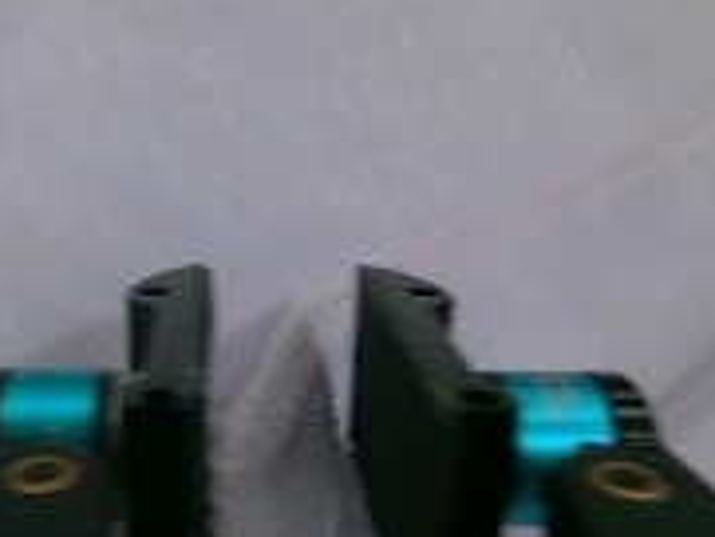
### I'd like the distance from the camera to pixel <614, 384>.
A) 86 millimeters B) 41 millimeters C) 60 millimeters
A

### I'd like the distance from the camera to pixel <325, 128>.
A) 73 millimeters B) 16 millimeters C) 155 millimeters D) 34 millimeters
C

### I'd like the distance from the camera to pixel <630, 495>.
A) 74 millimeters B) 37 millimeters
A

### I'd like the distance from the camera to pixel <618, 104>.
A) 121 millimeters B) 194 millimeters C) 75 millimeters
B

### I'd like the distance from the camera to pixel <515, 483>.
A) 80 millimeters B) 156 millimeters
A

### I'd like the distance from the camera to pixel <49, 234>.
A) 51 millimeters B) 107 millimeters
B

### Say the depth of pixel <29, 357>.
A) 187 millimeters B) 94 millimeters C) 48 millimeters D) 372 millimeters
B

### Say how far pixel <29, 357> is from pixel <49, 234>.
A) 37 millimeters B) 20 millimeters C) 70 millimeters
B

